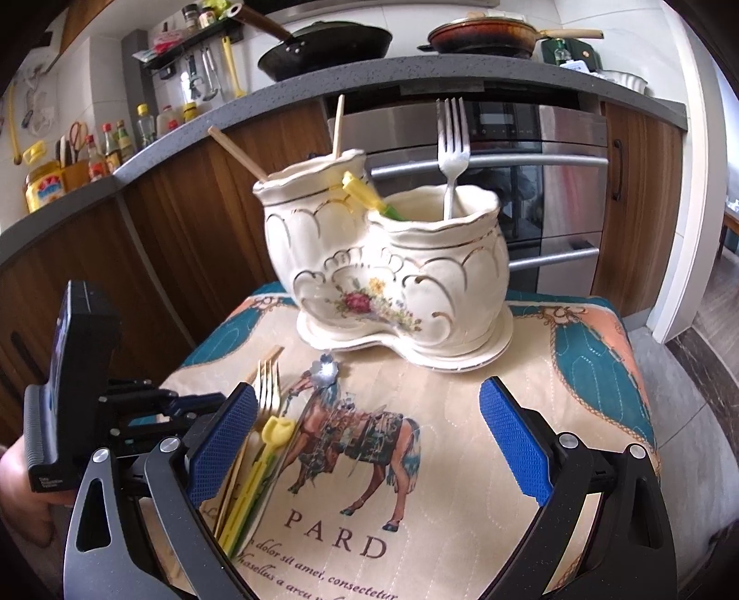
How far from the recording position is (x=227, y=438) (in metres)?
0.082

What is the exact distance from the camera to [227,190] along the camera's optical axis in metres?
0.435

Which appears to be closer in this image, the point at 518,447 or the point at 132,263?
the point at 518,447

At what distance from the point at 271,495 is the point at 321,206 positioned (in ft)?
0.601

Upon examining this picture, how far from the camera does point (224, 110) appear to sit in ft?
1.087

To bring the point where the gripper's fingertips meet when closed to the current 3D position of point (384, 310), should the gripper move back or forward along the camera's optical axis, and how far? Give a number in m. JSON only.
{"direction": "forward", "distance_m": 0.053}

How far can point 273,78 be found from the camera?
0.534 metres

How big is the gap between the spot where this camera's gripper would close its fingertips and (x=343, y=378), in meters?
0.093

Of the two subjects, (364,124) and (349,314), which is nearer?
(349,314)

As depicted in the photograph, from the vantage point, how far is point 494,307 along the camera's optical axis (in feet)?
0.538

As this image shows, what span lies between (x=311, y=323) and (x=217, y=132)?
17.0 cm

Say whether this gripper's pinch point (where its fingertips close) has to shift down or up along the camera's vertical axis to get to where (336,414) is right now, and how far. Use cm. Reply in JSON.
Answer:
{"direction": "down", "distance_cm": 4.2}

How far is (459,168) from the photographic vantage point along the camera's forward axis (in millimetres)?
175

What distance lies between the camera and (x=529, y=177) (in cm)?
44.1

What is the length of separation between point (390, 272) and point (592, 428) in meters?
0.166

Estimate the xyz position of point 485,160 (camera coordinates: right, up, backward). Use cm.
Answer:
(18.6, 23.2, -38.9)

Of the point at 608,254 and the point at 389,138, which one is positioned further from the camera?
the point at 608,254

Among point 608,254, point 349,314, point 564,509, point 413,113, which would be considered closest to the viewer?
point 564,509

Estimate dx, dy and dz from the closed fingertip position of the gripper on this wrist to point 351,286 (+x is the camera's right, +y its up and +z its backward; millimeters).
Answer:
(-13, 48, -52)

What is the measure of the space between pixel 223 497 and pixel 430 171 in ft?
1.544

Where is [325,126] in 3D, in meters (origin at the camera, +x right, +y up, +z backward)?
(-0.072, 0.288, -0.392)

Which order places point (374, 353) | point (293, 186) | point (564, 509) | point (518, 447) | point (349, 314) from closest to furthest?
point (564, 509), point (518, 447), point (293, 186), point (349, 314), point (374, 353)

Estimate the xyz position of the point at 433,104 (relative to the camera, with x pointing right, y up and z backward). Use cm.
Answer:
(10.4, 32.8, -37.3)

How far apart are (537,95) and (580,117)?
0.325 ft

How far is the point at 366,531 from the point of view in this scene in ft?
0.386

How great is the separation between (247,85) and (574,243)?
1120mm

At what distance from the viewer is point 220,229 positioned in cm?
47.4
